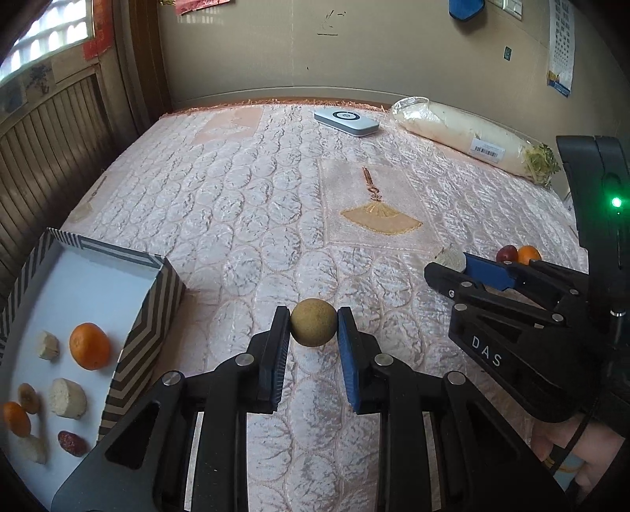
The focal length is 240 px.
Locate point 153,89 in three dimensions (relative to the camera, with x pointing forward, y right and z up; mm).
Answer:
(438, -435, 460)

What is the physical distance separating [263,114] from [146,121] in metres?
0.401

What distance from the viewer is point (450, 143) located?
30.7 cm

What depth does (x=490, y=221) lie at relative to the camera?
0.218 metres

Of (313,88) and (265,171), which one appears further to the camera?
(313,88)

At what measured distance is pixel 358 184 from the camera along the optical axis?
243mm

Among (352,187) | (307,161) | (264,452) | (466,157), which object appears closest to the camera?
(264,452)

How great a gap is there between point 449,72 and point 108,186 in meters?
0.840

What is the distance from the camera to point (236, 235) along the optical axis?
0.193 meters

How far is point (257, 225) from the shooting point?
20.1cm

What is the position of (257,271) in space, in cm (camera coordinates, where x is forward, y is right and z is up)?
(17.3, -3.9, -1.0)

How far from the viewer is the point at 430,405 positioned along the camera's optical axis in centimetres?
6.4

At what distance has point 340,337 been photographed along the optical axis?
0.112m

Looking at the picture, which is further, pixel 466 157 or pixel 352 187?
pixel 466 157

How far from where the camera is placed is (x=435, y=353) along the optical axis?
0.136 m

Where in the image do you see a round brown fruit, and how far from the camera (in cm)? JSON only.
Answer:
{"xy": [314, 328], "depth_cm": 11.0}

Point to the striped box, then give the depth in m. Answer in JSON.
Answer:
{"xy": [150, 315], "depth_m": 0.118}

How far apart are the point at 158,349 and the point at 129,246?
0.117m

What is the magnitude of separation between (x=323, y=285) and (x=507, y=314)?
119 mm
